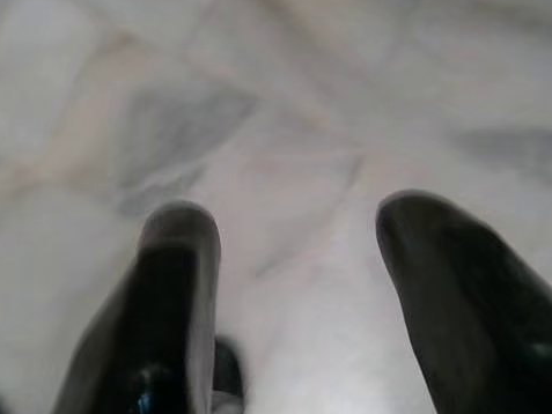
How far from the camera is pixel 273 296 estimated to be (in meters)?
0.659

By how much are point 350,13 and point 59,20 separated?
50.6cm

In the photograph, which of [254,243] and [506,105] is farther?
[506,105]

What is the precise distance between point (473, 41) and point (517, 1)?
0.407 feet

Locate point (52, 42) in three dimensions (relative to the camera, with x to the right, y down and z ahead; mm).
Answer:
(-373, -275, 773)

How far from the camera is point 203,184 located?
674 millimetres

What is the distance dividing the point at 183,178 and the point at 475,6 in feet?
2.145

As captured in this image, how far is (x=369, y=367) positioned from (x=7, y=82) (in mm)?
724

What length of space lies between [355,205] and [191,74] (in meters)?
0.320

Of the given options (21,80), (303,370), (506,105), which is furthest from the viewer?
(506,105)

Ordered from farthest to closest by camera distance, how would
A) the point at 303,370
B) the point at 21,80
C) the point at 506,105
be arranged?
the point at 506,105 > the point at 21,80 > the point at 303,370

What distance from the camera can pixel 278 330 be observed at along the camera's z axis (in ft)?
2.143

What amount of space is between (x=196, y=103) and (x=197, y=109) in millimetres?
10

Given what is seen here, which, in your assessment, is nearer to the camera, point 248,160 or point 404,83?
point 248,160

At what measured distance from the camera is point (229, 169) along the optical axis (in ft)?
2.238

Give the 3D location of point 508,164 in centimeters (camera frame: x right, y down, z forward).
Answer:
(39.6, -7.1, 81.4)

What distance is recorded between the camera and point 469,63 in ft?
2.899

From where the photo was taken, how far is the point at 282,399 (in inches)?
25.15

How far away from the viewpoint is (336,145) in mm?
722

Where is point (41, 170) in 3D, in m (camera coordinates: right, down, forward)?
(-0.345, -0.053, 0.673)

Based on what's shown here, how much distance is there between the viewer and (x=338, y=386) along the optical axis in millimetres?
647

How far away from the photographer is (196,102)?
0.705 meters

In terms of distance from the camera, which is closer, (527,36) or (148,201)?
(148,201)
